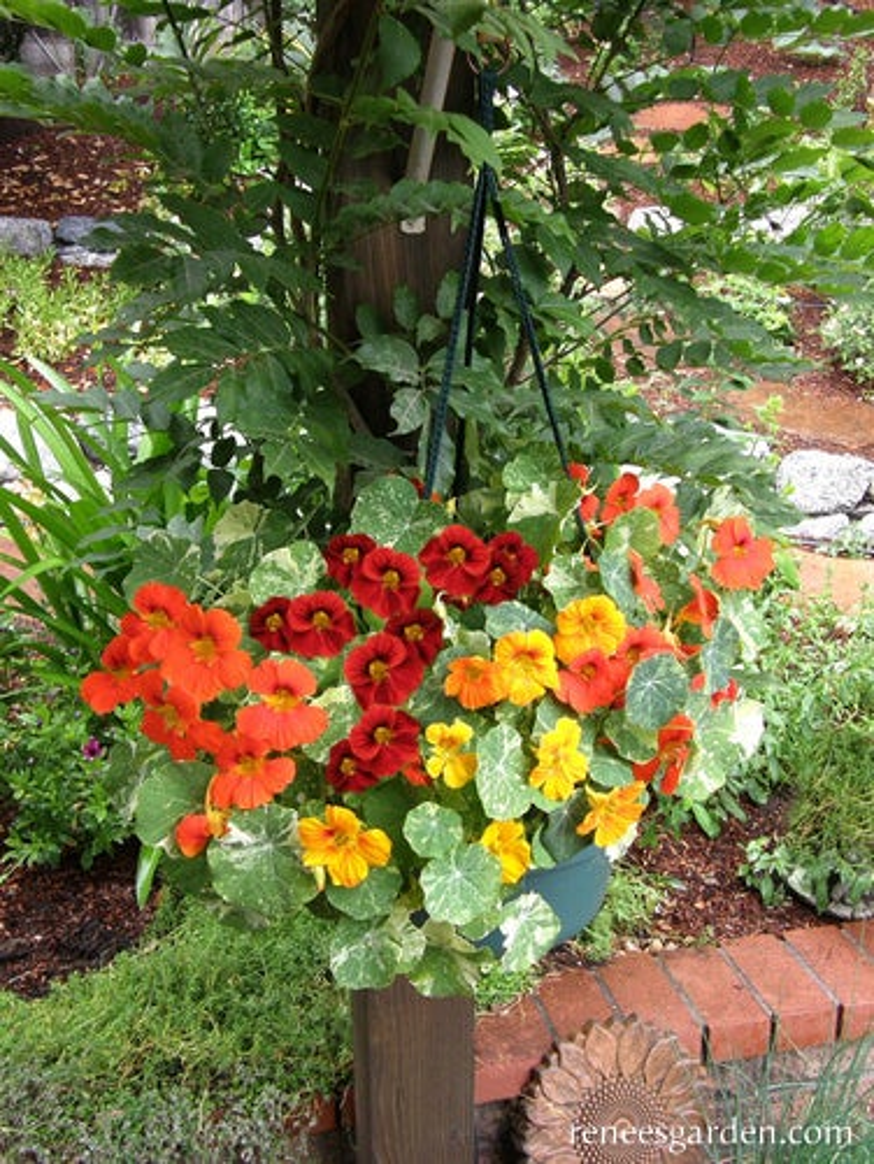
What depth does the camera see the red nasturtium flower at (205, 654) at? Give it in centimeters. Round it. Say it as you would aloud.
Answer:
One hundred thirty-two centimetres
What's the distance to the broad green leaf at (261, 863) from the camera position? Give it in centimeters. Round it. Say it as you would aloud.
Answer:
One hundred thirty-four centimetres
Next: depth of the spot at (861, 902) minus depth of the wooden post at (412, 1076). Give it in centimeters. Round it. Say it as you would aloud.
Answer:
Forty-two centimetres
Compute the depth of the red brick at (786, 990) in camera coordinates. Give it in centimeters. Round it. Say it as you would aloud.
Answer:
One hundred ninety-five centimetres
camera to the spot at (649, 663) distance pls
Give it in centimeters. Round it. Say it as you would aloud.
Answer:
One hundred thirty-five centimetres
How far from the camera would you say the black hanging wire at (473, 289) is? Give it in centimeters. Round it. Say it as you would aloud.
Answer:
One hundred forty-six centimetres
From this vantage point, how far off is the spot at (810, 807)? Give it in centimeters. Round it. Say it as you would aloud.
Answer:
Two hundred sixteen centimetres
Less than 140 centimetres from the camera: is that where the spot at (858, 698) is? Return a boolean.
Answer:
False
